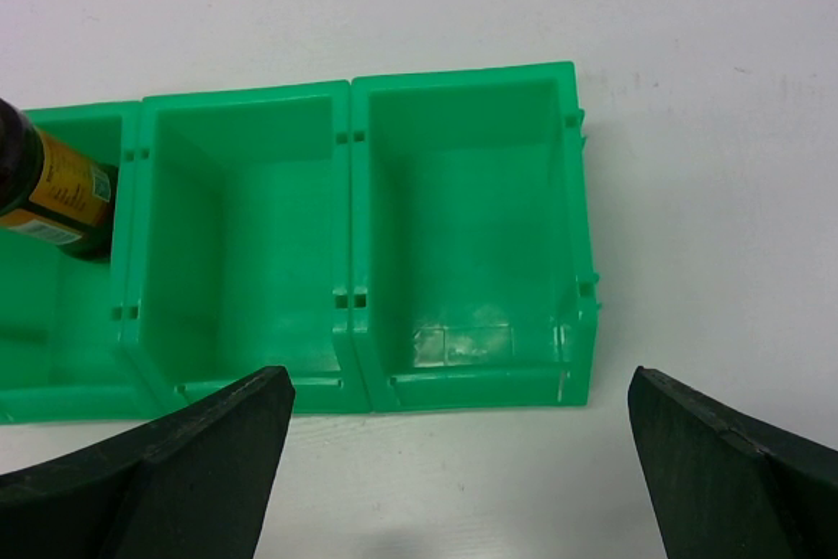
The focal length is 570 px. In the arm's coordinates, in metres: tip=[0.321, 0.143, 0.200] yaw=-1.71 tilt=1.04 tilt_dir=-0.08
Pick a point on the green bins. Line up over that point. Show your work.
Green bins: at (461, 88)
Going straight down, the gripper lands at: (488, 394)
Offset right in the picture ~ -0.011 m
Offset up in the picture ~ 0.162 m
Picture right, in the arm's axes = (cos(yaw), sin(yaw)) = (cos(-1.71), sin(-1.71)) = (-0.139, -0.990)
Picture up, in the arm's axes = (-sin(yaw), cos(yaw)) = (0.990, -0.139)
Move = offset right * picture right + offset up * picture up = -0.011 * (-0.139, -0.990) + 0.162 * (0.990, -0.139) = (0.162, -0.012) m
Goal = tip + move = (0.321, 0.143) + (0.162, -0.012) = (0.483, 0.131) m
Length of the move = sqrt(0.162**2 + (-0.012)**2) = 0.162 m
Lined up to begin with (within 0.02 m)? 0.162 >= 0.02, so no
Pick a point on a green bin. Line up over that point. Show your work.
Green bin: at (350, 202)
Going straight down, the gripper lands at: (488, 394)
Offset right in the picture ~ -0.068 m
Offset up in the picture ~ 0.096 m
Picture right, in the arm's axes = (cos(yaw), sin(yaw)) = (cos(-1.71), sin(-1.71)) = (-0.139, -0.990)
Picture up, in the arm's axes = (-sin(yaw), cos(yaw)) = (0.990, -0.139)
Move = offset right * picture right + offset up * picture up = -0.068 * (-0.139, -0.990) + 0.096 * (0.990, -0.139) = (0.104, 0.054) m
Goal = tip + move = (0.321, 0.143) + (0.104, 0.054) = (0.425, 0.197) m
Length of the move = sqrt(0.104**2 + 0.054**2) = 0.117 m
Lined up to begin with (within 0.02 m)? 0.117 >= 0.02, so no
